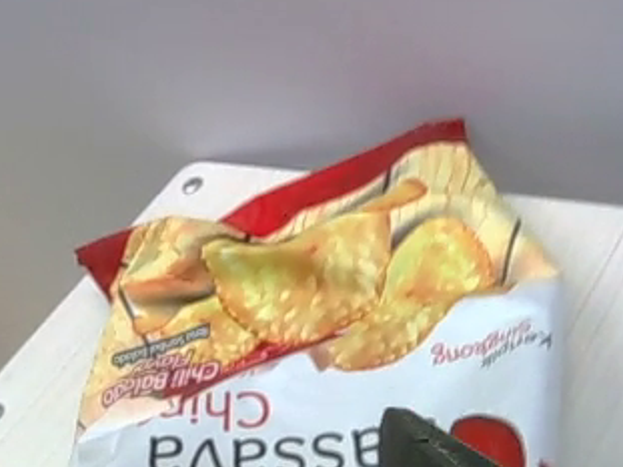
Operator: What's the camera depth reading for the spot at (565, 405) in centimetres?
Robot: 25.0
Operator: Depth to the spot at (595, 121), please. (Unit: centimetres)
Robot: 32.1
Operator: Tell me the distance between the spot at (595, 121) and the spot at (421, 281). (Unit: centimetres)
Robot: 10.2
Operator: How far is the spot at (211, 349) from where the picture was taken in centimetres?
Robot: 28.1
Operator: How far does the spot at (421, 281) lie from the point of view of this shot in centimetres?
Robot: 27.5
